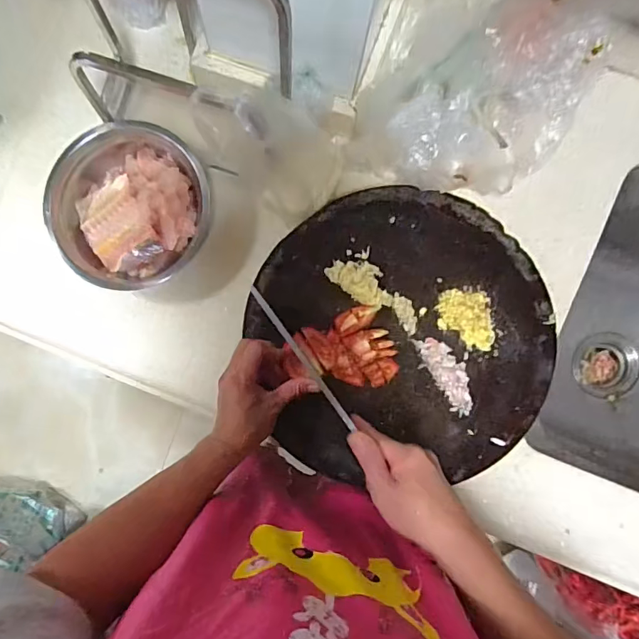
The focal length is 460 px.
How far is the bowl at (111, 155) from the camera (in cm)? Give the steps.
Edge pixels: (42, 205), (213, 205)
Physical span ≈ 22.0 cm
Span in the image = 213 − 42 = 171 px
Depth = focal length × physical span ÷ span in the image = 460 × 22.0 ÷ 171 = 59.2 cm
